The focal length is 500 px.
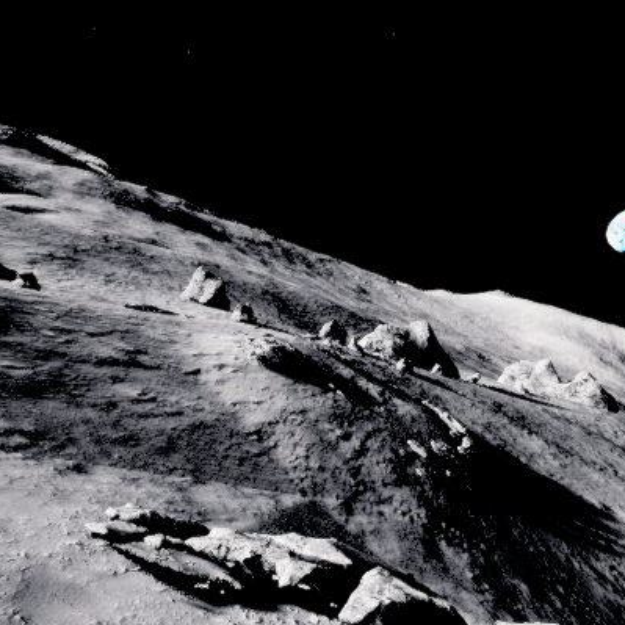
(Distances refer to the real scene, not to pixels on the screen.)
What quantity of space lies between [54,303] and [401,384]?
27.3 m

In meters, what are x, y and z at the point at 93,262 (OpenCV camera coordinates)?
(-31.06, -7.03, 69.66)

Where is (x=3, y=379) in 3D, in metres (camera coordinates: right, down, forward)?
(-7.88, 1.73, 12.56)

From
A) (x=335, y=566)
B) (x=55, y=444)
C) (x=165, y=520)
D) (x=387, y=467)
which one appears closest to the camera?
(x=335, y=566)

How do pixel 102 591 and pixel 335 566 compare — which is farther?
pixel 335 566

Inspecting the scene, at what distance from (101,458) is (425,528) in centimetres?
1099

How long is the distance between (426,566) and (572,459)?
32.4 metres

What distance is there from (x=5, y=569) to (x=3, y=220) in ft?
269

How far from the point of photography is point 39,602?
178 inches

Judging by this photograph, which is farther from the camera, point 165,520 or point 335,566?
point 165,520

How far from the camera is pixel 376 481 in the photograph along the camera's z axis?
18.7 metres

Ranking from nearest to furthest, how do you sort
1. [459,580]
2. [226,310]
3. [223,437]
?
[459,580], [223,437], [226,310]

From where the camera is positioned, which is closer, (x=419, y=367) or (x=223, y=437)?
(x=223, y=437)

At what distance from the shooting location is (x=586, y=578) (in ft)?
64.4

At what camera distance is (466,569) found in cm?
1529

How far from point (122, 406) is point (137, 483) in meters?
5.00

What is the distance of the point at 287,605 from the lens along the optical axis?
5953 mm

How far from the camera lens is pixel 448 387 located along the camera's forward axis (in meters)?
50.5

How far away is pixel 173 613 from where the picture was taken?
5215mm

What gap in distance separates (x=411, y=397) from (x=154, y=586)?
108ft

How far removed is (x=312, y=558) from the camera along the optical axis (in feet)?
19.7

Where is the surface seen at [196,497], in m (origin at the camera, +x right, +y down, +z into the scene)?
(-2.42, 3.84, 10.40)

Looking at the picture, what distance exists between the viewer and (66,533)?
20.2ft
